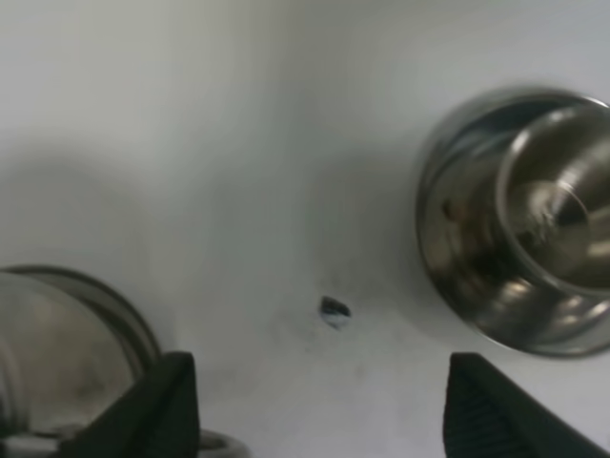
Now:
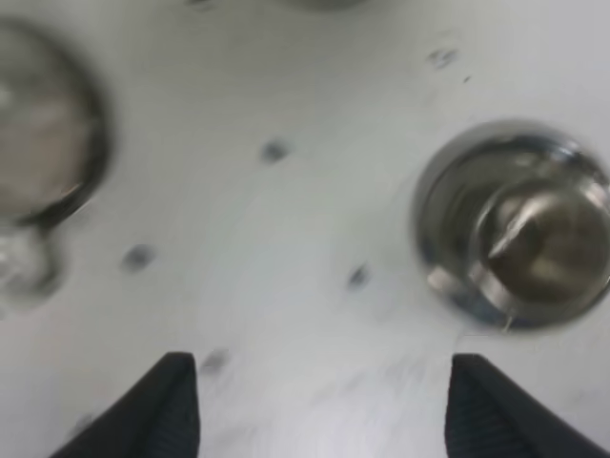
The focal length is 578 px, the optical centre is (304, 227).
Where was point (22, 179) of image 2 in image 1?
out of view
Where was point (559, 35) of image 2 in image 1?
out of view
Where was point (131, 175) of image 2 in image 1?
out of view
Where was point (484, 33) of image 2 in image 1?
out of view
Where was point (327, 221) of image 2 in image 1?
out of view
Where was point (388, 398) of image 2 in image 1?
out of view
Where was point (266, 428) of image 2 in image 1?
out of view
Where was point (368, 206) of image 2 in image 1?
out of view
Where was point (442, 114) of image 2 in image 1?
out of view
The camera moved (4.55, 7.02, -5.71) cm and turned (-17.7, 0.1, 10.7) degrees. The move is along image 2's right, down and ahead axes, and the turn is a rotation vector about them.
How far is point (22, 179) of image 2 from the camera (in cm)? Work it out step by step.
Match in image 1: out of view, so can't triangulate
Depth by eye ~ 26.2 cm
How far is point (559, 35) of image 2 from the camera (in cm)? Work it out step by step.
Match in image 1: out of view, so can't triangulate
Depth by eye ~ 25.7 cm
